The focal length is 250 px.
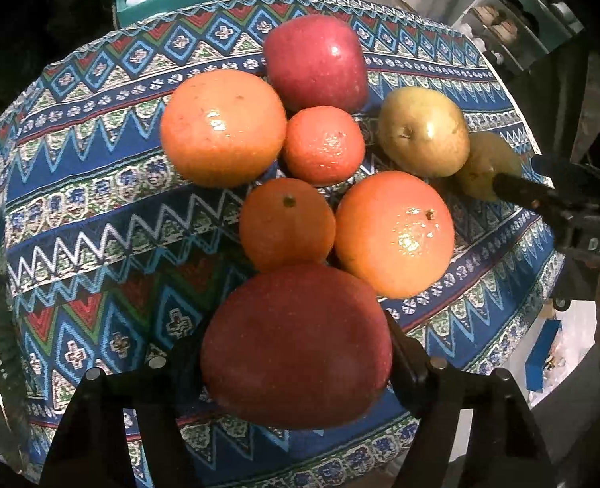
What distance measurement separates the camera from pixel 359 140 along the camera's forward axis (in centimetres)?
11.8

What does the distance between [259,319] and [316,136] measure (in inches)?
3.50

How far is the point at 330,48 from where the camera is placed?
99 millimetres

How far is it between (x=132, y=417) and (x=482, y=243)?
0.281 metres

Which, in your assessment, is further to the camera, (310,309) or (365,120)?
(365,120)

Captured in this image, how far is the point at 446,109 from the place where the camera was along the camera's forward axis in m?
0.112

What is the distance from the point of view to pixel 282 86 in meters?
0.119

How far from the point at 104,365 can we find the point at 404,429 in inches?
7.01

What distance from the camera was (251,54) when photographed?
0.149 m

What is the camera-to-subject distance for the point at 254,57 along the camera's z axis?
0.491ft

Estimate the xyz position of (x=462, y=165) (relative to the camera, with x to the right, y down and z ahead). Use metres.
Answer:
(0.110, -0.053, 0.132)

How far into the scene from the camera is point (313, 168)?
0.118m

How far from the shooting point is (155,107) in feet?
0.412

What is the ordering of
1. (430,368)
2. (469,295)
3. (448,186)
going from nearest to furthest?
1. (430,368)
2. (469,295)
3. (448,186)

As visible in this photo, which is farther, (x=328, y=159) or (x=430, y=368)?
(x=328, y=159)

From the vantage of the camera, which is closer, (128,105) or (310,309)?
(310,309)

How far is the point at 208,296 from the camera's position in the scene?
0.120 meters

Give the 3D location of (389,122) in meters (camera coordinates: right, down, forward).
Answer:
(0.053, -0.073, 0.126)

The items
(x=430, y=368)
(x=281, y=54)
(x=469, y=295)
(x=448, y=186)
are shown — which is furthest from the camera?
(x=448, y=186)

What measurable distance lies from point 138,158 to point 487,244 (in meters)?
0.277

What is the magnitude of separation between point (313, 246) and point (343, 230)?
19mm

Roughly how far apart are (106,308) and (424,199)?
16.9cm

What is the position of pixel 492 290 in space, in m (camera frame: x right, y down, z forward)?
(0.161, 0.037, 0.155)
